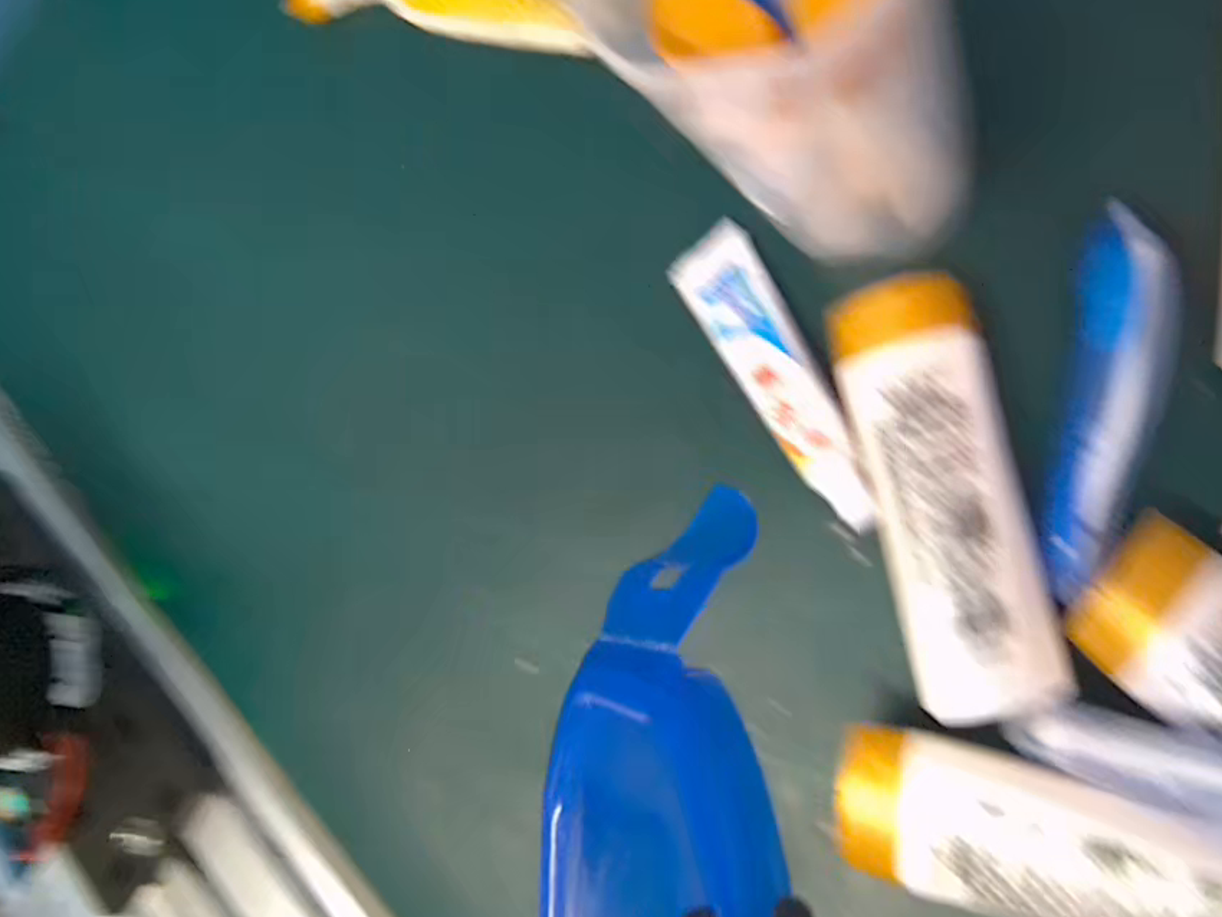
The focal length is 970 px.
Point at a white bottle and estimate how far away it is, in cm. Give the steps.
Pixel: (917, 391)
Opposite edges: (878, 517), (1018, 479)
Size in the image = sqrt((1018 - 878)**2 + (517 - 479)**2) = 145 px
True size ~ 4.1 cm
Distance from the camera = focal length * true size / size in the image = 970 * 4.1 / 145 = 27.4 cm
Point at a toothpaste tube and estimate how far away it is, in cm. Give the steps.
Pixel: (726, 289)
Opposite edges: (699, 241), (874, 524)
Size in the image = sqrt((874 - 699)**2 + (524 - 241)**2) = 333 px
True size ~ 11.0 cm
Distance from the camera = focal length * true size / size in the image = 970 * 11.0 / 333 = 32.0 cm
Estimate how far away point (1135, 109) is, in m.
0.301
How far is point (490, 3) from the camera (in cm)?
38.1
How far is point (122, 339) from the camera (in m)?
0.432
